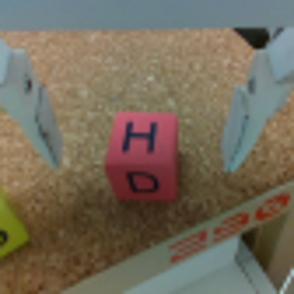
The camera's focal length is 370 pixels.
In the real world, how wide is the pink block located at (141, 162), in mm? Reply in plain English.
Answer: The pink block located at (141, 162) is approximately 35 mm in width.
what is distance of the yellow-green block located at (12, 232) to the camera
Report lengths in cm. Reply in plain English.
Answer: The estimated depth of the yellow-green block located at (12, 232) from the camera is 18.7 cm.
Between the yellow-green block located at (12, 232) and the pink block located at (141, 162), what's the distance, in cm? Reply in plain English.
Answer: In the real scene, the yellow-green block located at (12, 232) and the pink block located at (141, 162) are separated by 7.4 cm, point to point.
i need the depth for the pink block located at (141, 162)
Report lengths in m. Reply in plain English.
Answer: Along the camera's viewing axis, the pink block located at (141, 162) is 0.181 m out.
